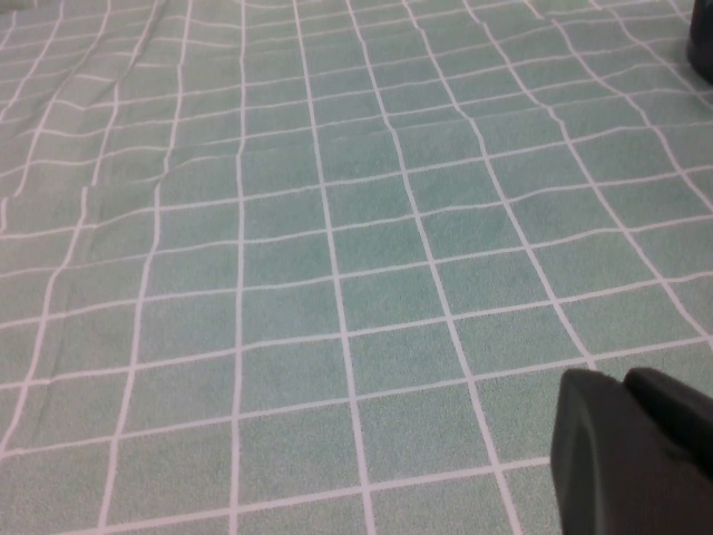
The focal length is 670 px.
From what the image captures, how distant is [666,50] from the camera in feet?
1.463

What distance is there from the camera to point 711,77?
41.0 cm

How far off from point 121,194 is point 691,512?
1.231 feet

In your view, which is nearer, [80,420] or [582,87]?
[80,420]

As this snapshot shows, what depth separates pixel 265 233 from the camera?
35.2 centimetres

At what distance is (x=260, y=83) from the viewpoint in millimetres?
485

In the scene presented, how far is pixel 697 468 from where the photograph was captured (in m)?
0.079

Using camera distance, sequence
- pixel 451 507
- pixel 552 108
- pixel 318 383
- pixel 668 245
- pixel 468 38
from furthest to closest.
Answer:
1. pixel 468 38
2. pixel 552 108
3. pixel 668 245
4. pixel 318 383
5. pixel 451 507

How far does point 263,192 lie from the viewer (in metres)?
0.380

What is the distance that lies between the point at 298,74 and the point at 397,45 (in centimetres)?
7.9

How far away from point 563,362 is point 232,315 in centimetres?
14.6

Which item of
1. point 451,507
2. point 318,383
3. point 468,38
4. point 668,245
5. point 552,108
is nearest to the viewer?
point 451,507

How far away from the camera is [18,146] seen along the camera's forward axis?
0.450 metres

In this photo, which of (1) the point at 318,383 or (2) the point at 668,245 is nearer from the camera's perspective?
(1) the point at 318,383

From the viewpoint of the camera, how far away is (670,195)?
1.105ft

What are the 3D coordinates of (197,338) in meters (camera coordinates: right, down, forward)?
(-0.069, 0.028, 0.303)

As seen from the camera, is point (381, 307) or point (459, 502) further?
point (381, 307)

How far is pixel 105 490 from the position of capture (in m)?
0.252

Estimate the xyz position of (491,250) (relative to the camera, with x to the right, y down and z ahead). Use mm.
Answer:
(67, -13, 323)

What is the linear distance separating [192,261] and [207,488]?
0.131 meters

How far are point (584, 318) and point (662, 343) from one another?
31mm

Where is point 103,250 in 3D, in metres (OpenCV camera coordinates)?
(-0.132, -0.014, 0.358)

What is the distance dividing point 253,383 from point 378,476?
0.068 m
